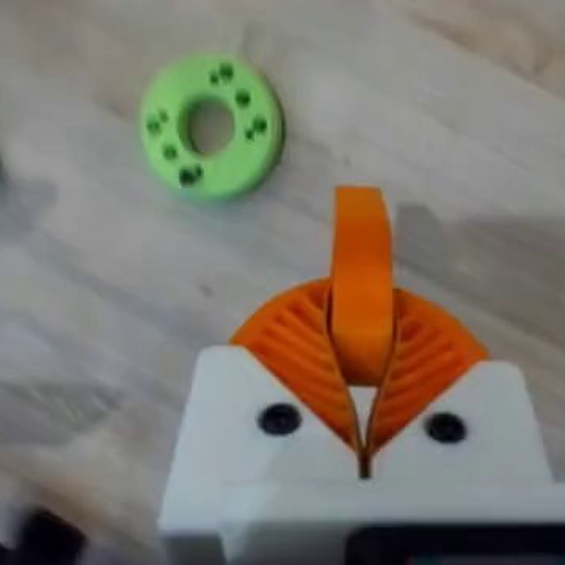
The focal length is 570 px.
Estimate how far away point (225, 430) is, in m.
0.14
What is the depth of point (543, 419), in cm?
36.8
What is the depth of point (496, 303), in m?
0.37
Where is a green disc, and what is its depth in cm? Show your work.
Location: (211, 77)
Edges: (178, 61), (242, 190)
Apparent size = sqrt((242 - 178)^2 + (190 - 61)^2) = 144 px
Physical size ≈ 9.0 cm
Depth = focal length * physical size / apparent size = 570 * 9.0 / 144 = 35.6 cm
